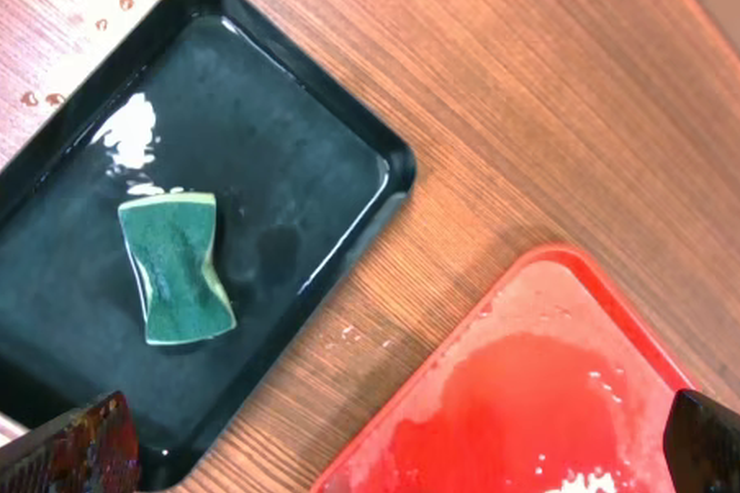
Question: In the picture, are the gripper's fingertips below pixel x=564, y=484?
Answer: no

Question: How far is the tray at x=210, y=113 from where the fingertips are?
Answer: 12.0 inches

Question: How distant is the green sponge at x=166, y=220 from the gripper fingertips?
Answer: 10.4 inches

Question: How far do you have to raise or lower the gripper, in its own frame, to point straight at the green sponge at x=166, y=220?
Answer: down: 2.4 inches

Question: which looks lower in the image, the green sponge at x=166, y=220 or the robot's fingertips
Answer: the robot's fingertips

